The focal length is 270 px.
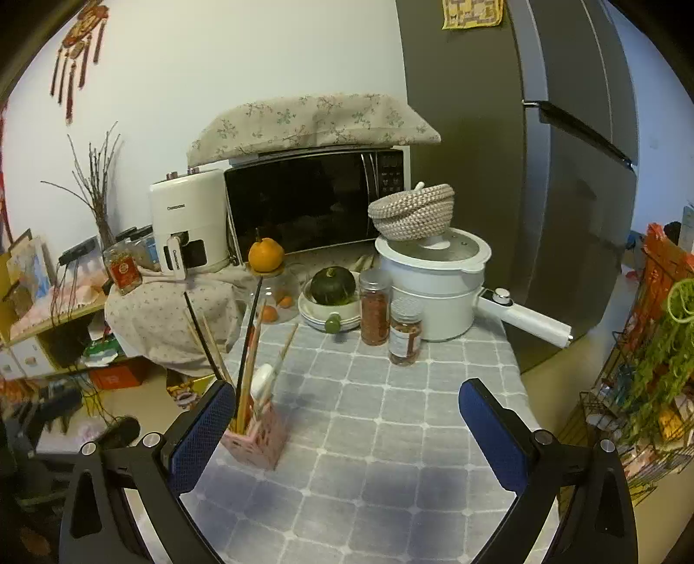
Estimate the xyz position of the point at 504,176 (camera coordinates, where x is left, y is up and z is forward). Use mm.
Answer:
(-372, 308, 505)

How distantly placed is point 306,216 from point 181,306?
1.381 feet

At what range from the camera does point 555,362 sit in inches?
31.46

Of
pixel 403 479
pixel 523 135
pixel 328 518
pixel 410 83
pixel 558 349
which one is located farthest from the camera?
pixel 558 349

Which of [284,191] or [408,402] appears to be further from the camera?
[284,191]

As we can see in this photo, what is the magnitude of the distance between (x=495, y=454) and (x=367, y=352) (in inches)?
17.88

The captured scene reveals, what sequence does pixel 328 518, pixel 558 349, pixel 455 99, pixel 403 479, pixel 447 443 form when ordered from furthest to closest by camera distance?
1. pixel 558 349
2. pixel 455 99
3. pixel 447 443
4. pixel 403 479
5. pixel 328 518

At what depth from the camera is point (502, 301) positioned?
438 mm

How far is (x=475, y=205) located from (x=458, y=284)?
355mm

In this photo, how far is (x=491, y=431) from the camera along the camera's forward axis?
7.7 centimetres

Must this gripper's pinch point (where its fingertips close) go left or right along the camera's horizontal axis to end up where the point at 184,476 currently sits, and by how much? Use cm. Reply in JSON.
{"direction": "left", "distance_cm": 5.3}

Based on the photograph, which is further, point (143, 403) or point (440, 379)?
point (143, 403)

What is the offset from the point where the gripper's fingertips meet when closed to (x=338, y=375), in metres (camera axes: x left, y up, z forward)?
(0.020, -0.092, 0.348)

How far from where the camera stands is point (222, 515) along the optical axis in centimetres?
25.0

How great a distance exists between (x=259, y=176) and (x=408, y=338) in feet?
1.560

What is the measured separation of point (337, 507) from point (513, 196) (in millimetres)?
690

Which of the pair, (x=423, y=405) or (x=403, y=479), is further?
(x=423, y=405)

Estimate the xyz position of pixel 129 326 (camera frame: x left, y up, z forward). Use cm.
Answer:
(66.0, -6.2, 60.1)

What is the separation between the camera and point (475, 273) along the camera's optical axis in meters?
0.444

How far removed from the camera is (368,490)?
293 millimetres

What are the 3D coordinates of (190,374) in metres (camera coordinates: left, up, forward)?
(0.508, -0.221, 0.729)

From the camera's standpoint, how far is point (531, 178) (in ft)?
1.401

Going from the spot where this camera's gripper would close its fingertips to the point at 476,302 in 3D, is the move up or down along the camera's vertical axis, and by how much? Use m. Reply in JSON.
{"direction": "up", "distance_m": 0.042}

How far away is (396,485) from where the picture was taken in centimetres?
29.6

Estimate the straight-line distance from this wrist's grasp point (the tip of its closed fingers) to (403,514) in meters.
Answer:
0.271

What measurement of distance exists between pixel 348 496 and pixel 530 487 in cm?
32.0

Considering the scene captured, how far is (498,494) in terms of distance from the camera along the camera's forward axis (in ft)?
0.823
